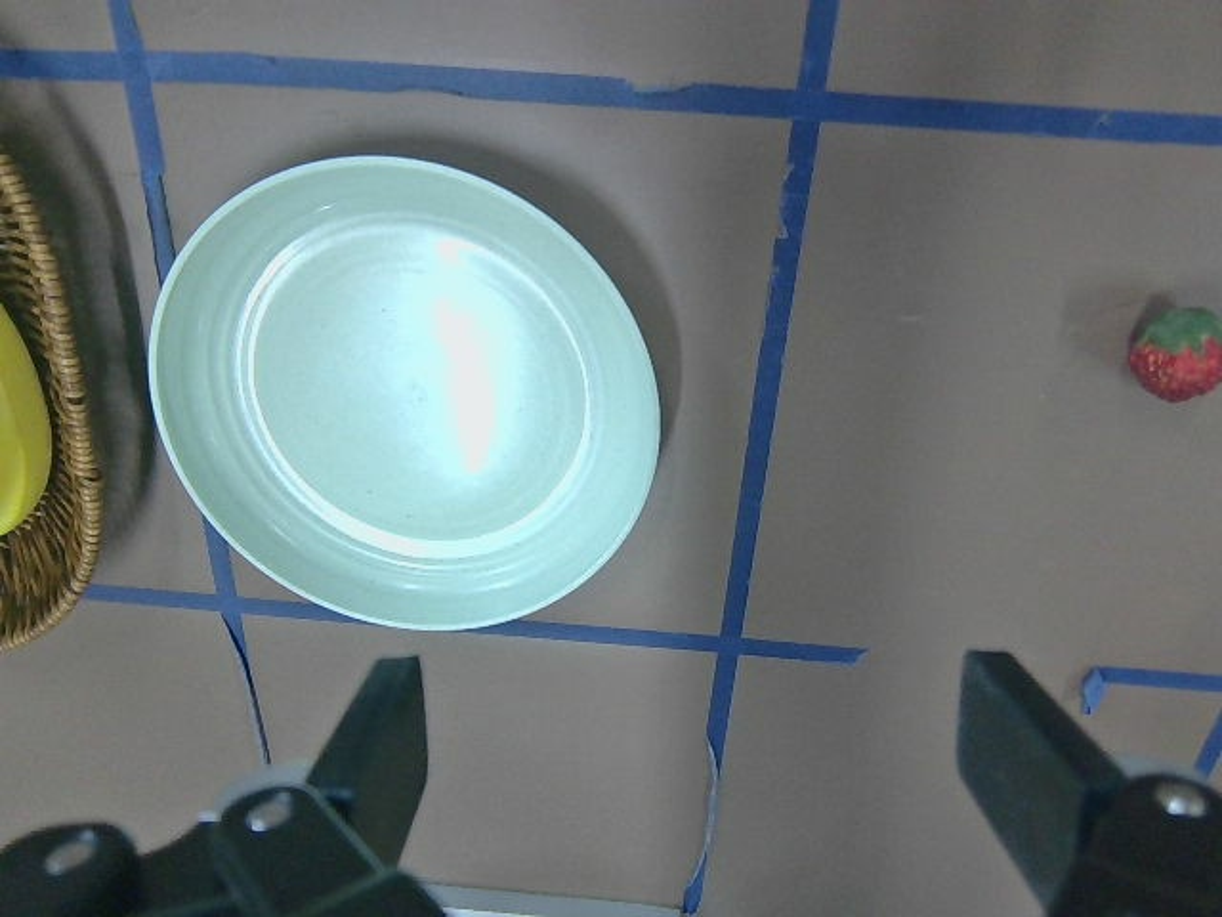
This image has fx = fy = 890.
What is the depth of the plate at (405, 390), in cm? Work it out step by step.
Actual span ≈ 19.2 cm
Opposite edges: (219, 208), (586, 575)
Span in the image = √((586 - 219)² + (575 - 208)²) = 519 px
Depth = focal length · actual span / span in the image = 890 · 19.2 / 519 = 32.9 cm
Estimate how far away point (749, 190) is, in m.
0.319
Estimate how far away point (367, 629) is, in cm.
42.0
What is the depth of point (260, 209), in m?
0.311
